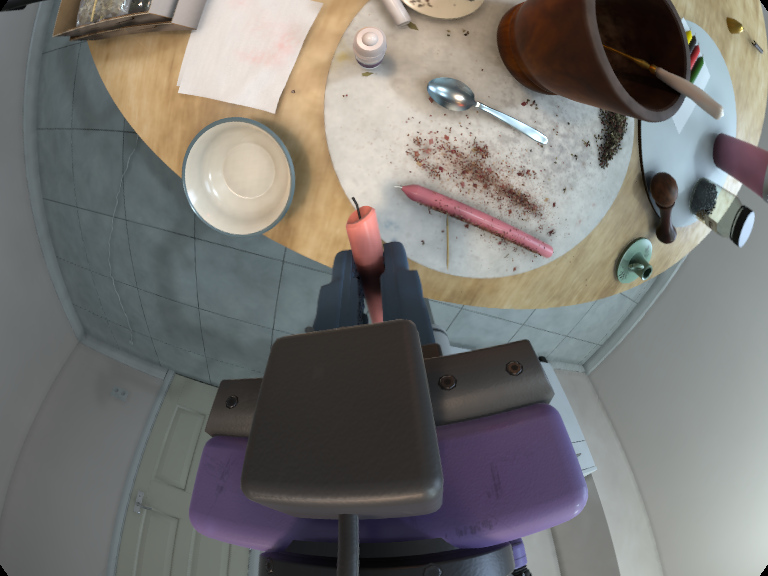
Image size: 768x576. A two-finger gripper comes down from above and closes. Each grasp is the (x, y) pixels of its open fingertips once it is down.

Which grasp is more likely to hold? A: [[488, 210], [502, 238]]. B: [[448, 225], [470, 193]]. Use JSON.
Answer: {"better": "B", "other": "too_narrow"}

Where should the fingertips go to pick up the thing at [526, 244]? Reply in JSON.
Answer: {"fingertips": [[477, 235], [494, 205]]}

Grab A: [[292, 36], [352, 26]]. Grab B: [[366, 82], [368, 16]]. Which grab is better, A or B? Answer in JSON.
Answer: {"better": "B", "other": "finger_hits_object"}

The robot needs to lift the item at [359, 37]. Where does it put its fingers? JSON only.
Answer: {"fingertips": [[338, 50], [400, 48]]}

